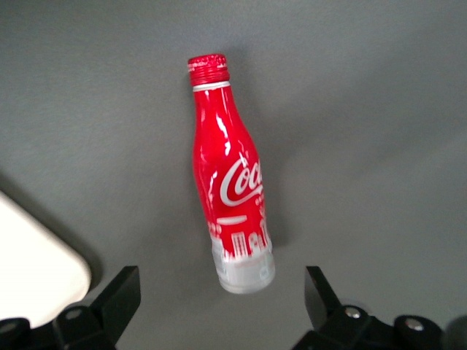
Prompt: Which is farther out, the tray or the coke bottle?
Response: The tray.

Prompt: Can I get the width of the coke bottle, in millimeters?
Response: 48 mm.

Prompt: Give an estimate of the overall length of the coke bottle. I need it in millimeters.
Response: 175 mm.

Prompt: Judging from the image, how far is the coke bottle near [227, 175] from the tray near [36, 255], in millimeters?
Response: 193 mm.

